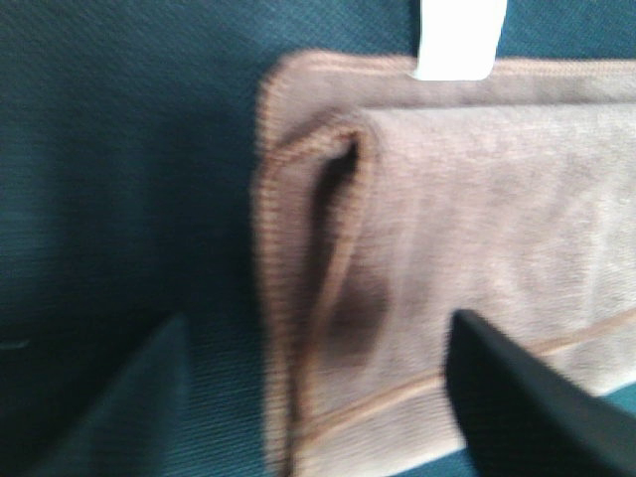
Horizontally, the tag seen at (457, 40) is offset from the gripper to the right.
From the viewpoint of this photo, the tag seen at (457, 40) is 16.0 cm away.
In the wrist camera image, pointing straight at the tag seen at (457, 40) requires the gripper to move up.
